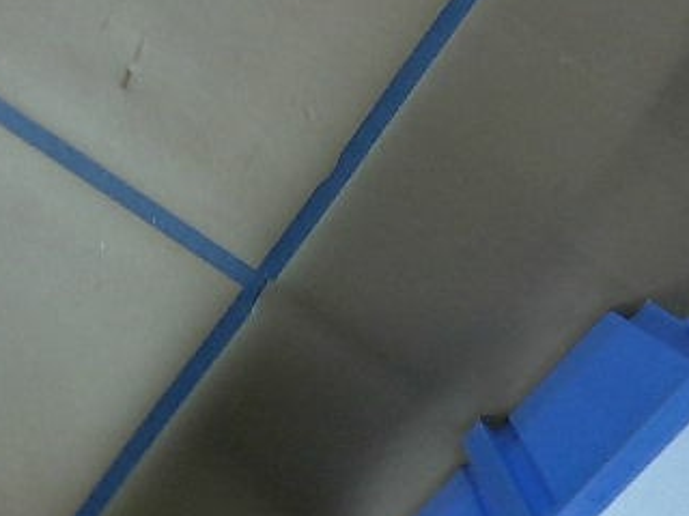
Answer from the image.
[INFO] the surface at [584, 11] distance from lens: 44.9 cm
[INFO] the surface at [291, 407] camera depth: 47.6 cm
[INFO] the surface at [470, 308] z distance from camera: 47.0 cm
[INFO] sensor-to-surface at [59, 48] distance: 45.0 cm
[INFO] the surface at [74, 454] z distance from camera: 47.8 cm
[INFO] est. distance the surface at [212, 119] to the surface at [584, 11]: 17.4 cm
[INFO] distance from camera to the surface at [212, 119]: 45.5 cm
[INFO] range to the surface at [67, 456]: 47.8 cm
